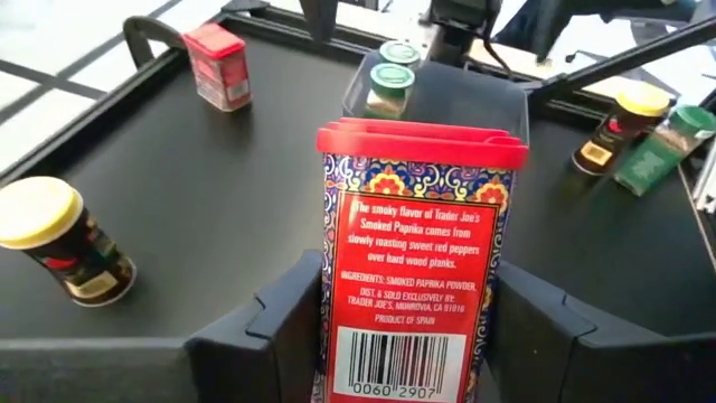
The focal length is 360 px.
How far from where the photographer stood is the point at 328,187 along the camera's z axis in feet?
0.257

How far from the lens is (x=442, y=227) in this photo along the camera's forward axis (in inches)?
3.02

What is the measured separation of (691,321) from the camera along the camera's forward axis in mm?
406

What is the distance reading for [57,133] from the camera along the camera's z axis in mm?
439

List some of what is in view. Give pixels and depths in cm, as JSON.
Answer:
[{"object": "red blocky paprika tin", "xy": [420, 252], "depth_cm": 7.8}]

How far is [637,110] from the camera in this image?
454mm

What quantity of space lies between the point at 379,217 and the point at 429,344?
0.104 feet

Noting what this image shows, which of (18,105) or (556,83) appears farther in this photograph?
(18,105)

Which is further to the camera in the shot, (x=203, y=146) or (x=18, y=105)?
(x=18, y=105)

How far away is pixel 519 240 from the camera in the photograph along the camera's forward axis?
45.7 centimetres

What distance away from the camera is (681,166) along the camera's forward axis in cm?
59.4

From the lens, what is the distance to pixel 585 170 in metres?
0.554

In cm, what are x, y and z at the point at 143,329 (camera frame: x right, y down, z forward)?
(-19.9, 11.1, 32.9)

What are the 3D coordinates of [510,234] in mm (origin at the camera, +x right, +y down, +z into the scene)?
(190, 33, 460)

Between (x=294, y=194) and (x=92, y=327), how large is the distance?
9.62 inches

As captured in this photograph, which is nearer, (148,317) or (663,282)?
(148,317)

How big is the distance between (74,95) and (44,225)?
6.284 feet
